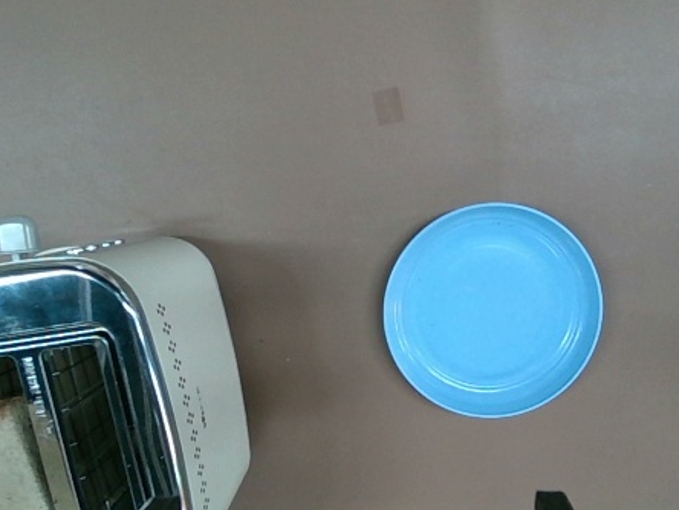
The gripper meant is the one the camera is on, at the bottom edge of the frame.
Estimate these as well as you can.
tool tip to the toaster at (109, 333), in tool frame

Left: 171 millimeters, up: 13 millimeters and forward: 203 millimeters.

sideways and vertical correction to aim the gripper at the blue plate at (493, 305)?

Right: 95 millimeters and up: 7 millimeters.

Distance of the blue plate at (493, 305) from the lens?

Around 549 millimeters.

